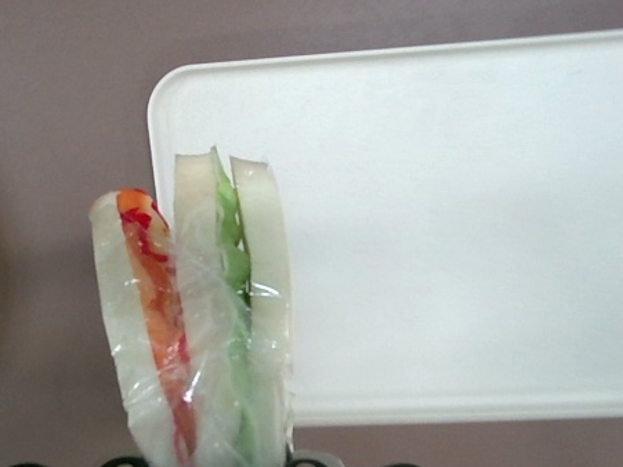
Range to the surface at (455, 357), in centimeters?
40.1
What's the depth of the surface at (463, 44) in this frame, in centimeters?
35.6
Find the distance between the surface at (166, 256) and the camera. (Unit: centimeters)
13.7
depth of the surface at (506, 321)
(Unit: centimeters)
39.6
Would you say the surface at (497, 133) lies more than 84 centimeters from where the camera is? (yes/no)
No.
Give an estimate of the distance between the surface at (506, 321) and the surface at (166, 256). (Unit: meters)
0.319
